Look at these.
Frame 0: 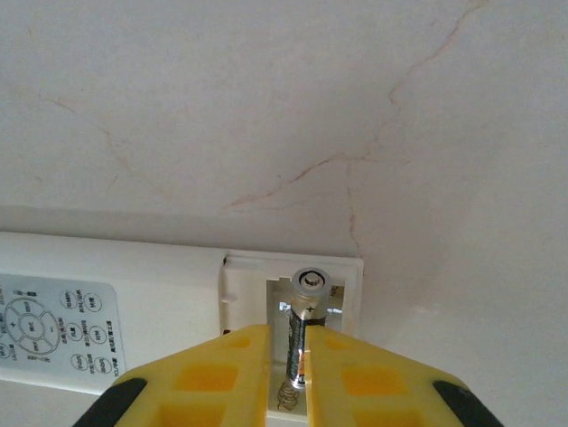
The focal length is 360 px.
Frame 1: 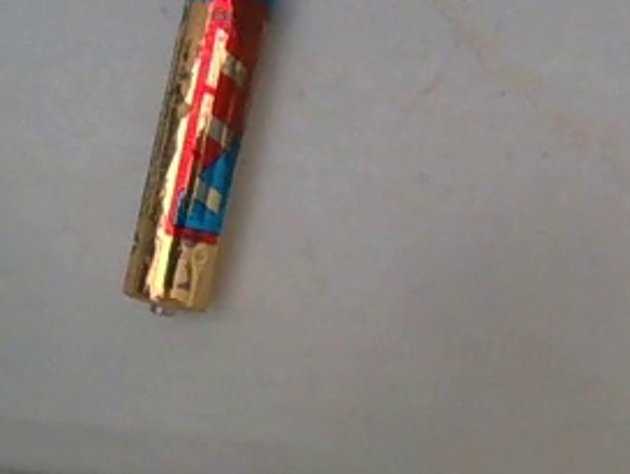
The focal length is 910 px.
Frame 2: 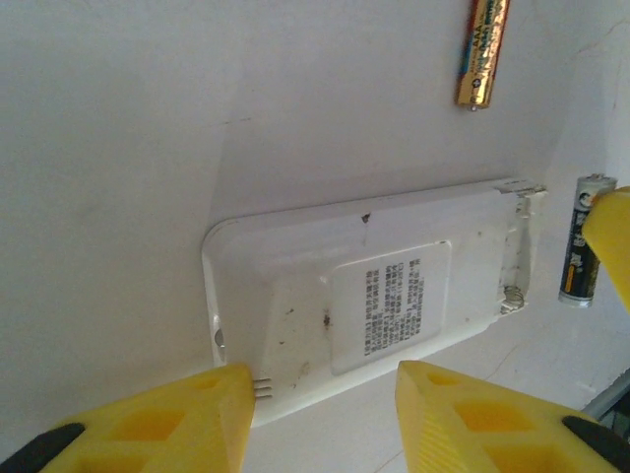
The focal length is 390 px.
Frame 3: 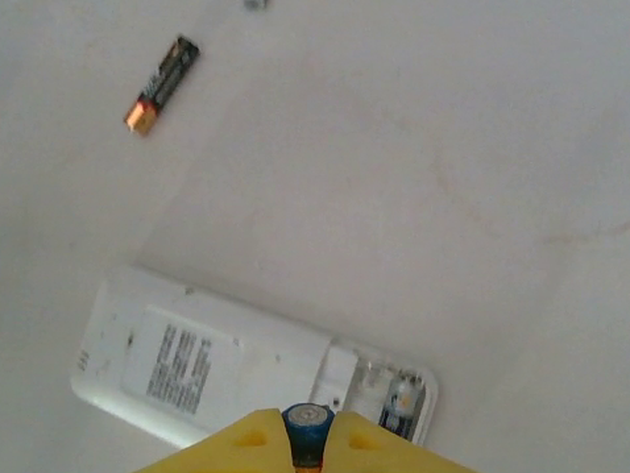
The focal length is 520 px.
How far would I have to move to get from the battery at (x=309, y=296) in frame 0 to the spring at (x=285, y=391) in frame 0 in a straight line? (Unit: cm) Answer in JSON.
{"result_cm": 3.8}
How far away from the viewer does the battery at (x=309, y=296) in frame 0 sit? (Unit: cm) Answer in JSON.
{"result_cm": 8.6}
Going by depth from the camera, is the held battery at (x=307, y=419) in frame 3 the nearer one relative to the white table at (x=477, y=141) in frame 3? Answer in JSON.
{"result": true}
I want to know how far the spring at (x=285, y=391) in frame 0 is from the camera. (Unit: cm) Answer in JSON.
{"result_cm": 10.5}
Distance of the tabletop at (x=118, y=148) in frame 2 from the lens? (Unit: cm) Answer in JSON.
{"result_cm": 7.6}
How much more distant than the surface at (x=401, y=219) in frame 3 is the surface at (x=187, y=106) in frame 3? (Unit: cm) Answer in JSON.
{"result_cm": 3.3}
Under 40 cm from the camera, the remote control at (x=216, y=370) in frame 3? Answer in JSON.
{"result": true}
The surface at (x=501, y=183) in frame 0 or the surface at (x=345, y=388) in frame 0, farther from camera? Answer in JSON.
{"result": "surface at (x=501, y=183) in frame 0"}
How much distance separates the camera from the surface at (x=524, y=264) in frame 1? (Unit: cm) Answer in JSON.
{"result_cm": 10.7}
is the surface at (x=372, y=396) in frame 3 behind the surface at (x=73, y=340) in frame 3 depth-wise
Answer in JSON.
{"result": false}
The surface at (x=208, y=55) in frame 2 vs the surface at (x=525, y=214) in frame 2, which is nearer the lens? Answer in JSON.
{"result": "surface at (x=208, y=55) in frame 2"}
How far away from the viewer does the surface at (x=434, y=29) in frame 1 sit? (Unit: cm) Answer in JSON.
{"result_cm": 11.2}
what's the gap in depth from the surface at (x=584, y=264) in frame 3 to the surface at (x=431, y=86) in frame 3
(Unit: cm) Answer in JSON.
{"result_cm": 2.5}
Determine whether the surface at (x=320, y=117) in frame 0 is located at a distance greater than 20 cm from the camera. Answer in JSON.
{"result": false}
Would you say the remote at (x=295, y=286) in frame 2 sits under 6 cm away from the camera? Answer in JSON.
{"result": false}
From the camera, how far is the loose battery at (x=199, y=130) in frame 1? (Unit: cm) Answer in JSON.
{"result_cm": 10.8}
